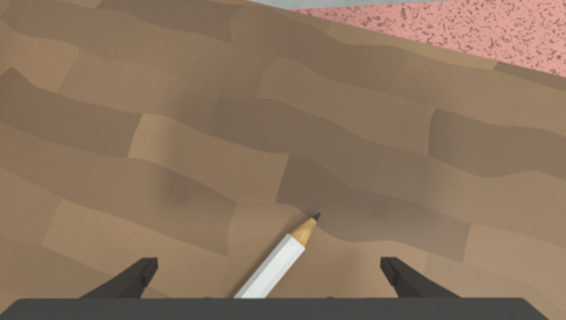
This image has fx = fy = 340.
(1) Please report the distance between the lens and the pencil @ x=278, y=262.
Solution: 15.7 cm
(2) how much deeper in the frame is the spot at pixel x=93, y=8 than the spot at pixel x=248, y=272
Solution: 4.4 cm
(3) What's the range from the camera to the spot at pixel x=26, y=190?
Solution: 18.0 cm
(4) Give me the range from the camera to the spot at pixel x=173, y=138.
Solution: 18.5 cm
